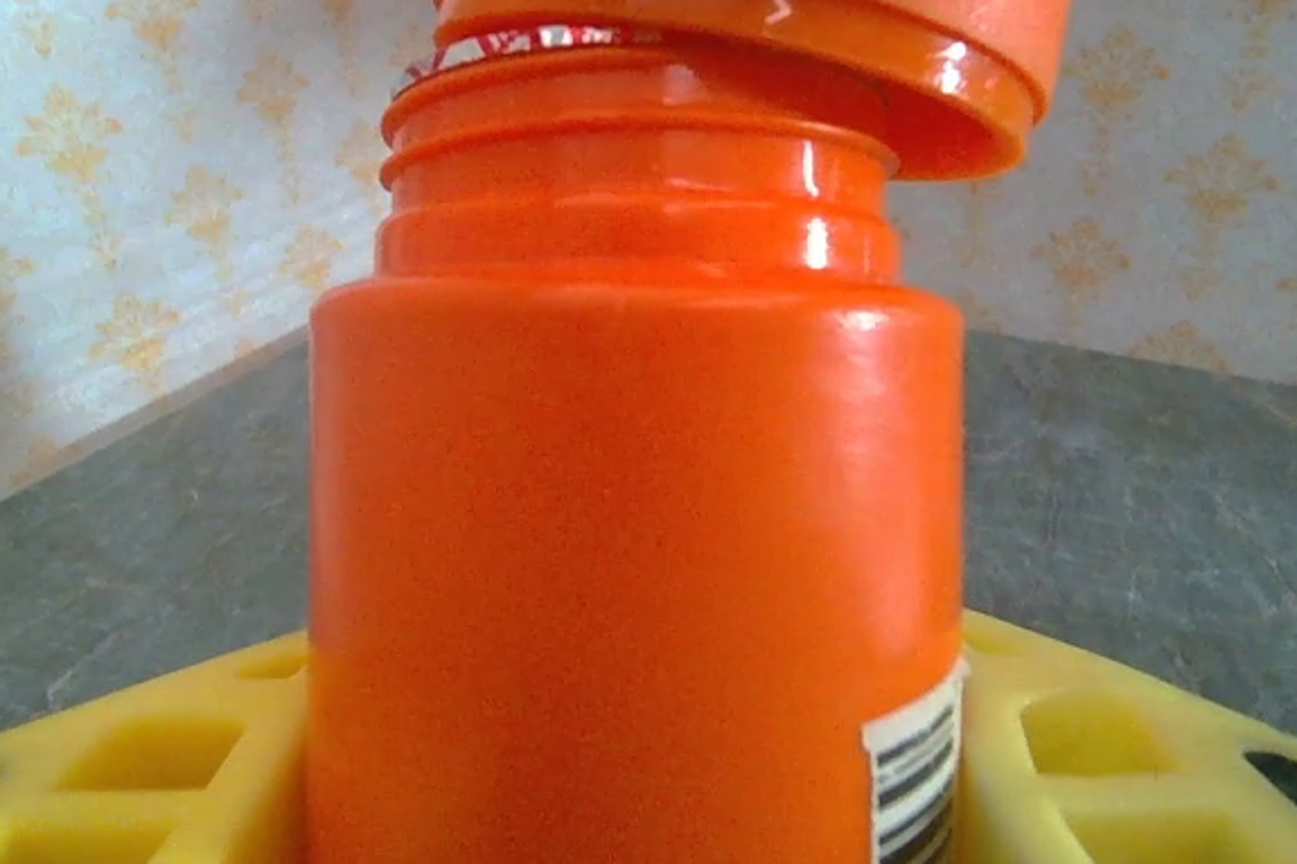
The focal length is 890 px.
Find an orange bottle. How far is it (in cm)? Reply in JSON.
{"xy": [639, 391], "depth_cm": 4.9}
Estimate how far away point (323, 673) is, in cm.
5.8
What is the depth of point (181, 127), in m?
0.555
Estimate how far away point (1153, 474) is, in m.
0.432
